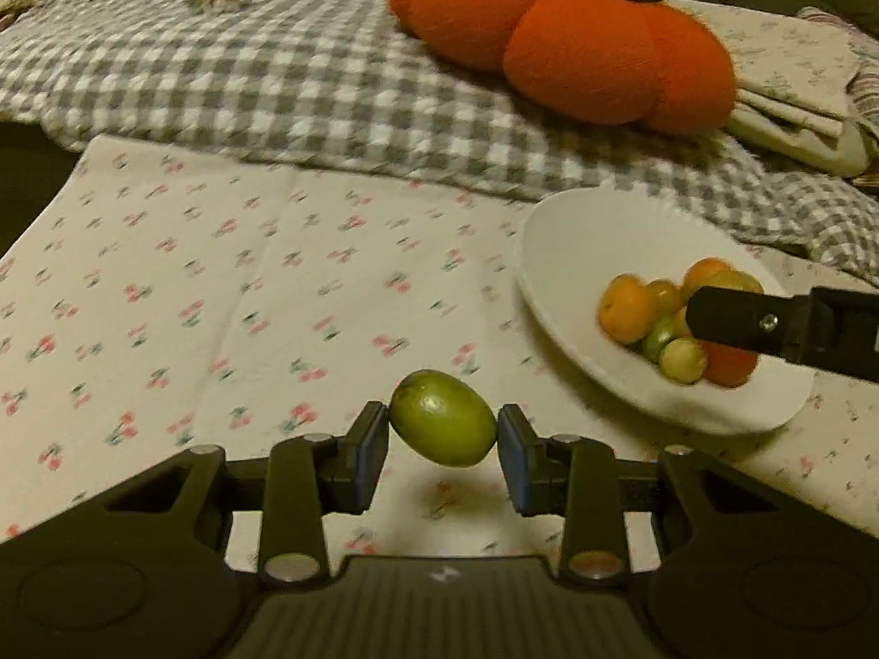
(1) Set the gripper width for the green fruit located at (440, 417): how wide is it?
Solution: 0.03m wide.
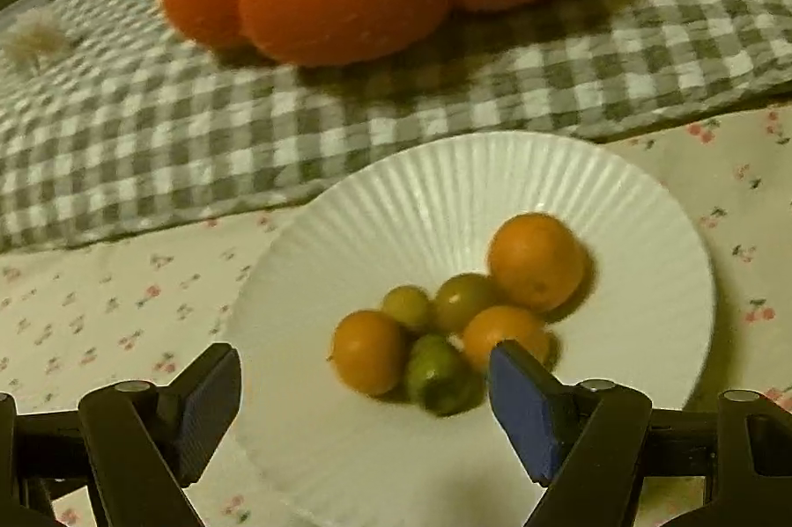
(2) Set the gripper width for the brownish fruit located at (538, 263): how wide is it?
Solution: 0.04m wide.
